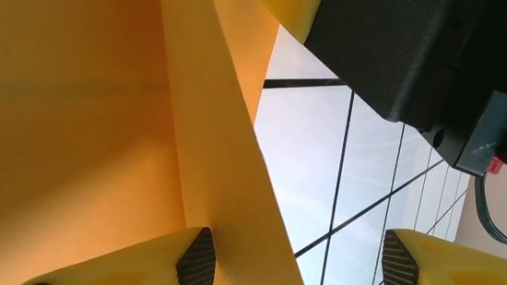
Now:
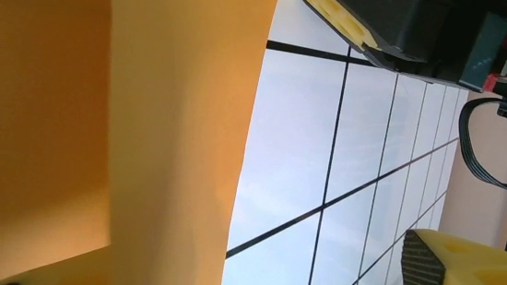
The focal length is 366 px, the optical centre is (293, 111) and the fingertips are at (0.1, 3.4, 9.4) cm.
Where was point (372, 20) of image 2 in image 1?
[362, 90]
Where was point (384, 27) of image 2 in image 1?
[375, 97]
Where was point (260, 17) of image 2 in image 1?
[256, 61]
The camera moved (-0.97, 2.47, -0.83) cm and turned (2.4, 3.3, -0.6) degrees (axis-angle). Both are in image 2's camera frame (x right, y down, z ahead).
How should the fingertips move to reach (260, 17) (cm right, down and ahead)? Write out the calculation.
In image 1: (256, 61)
Lens distortion: small
Without the rotation = (256, 61) rotated by (-2.4, -3.3, 0.6) degrees = (235, 76)
Disparity in y = 76 - 17 = 59 px
Pixels from centre = 76 - 111 = -35 px
Depth = (focal length * move down - pixels from centre * move ahead) / disparity = (366 * 2.47 - (-35) * (-0.83)) / 59 = (904.02 - 29.05) / 59 = 874.97 / 59 = 14.8 cm
Right of the camera = (x - centre x) * depth / focal length = (260 - 293) * 14.8 / 366 = -1.3 cm
Down from the camera = (y - centre y) * depth / focal length = (17 - 111) * 14.8 / 366 = -3.8 cm
From the fingertips = (right, down, depth) - fingertips = (-1.3, -3.8, 14.8) - (0.1, 3.4, 9.4) = (-1.4, -7.2, 5.4) cm
Between the fingers? no
